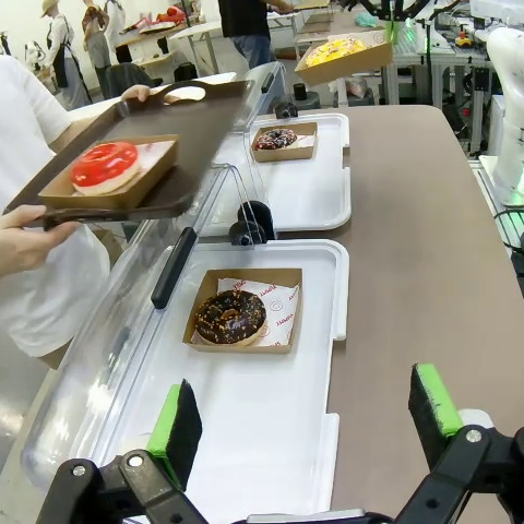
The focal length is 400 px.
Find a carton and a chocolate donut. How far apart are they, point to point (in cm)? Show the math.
Carton: pixel (282, 277), depth: about 55.7 cm
Chocolate donut: pixel (230, 317), depth: about 51.0 cm
Gap across the image: about 8.5 cm
Depth gap = 55.7 - 51.0 = 4.7 cm
Distance = sqrt(gap across the image^2 + depth gap^2) = sqrt(8.5^2 + 4.7^2) = 9.7 cm
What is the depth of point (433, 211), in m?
0.637
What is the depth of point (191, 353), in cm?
50.9
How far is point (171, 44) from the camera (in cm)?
413.2
